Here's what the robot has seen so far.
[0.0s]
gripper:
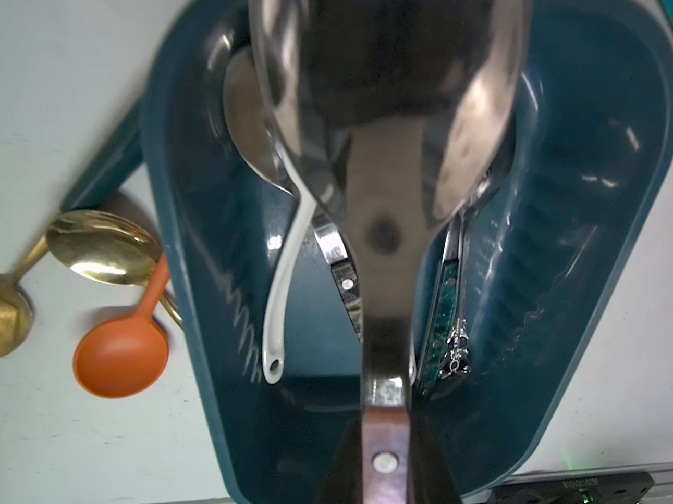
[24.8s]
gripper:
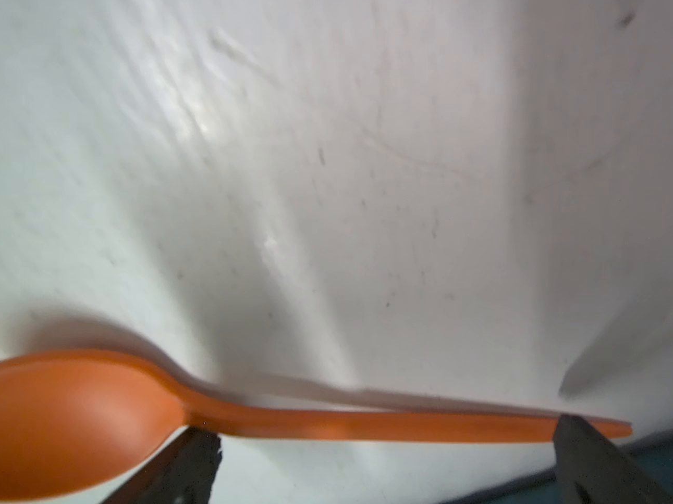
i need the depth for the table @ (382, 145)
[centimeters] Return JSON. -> {"result_cm": 5.7}
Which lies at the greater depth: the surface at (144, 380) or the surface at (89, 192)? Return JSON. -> {"result": "surface at (144, 380)"}
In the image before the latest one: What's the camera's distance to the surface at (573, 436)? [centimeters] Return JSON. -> {"result_cm": 30.8}
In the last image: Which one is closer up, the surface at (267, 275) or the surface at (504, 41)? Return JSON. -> {"result": "surface at (504, 41)"}
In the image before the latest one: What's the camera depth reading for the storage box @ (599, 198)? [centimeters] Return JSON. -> {"result_cm": 13.0}
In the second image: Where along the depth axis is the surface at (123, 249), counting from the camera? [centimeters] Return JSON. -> {"result_cm": 7.4}
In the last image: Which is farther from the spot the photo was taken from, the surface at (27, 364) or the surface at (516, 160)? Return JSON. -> {"result": "surface at (27, 364)"}
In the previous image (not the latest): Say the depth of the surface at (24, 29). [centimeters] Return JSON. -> {"result_cm": 14.2}
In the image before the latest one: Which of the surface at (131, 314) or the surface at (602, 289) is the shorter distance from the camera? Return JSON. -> {"result": "surface at (602, 289)"}
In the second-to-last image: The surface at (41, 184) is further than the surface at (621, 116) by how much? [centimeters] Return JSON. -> {"result_cm": 6.2}
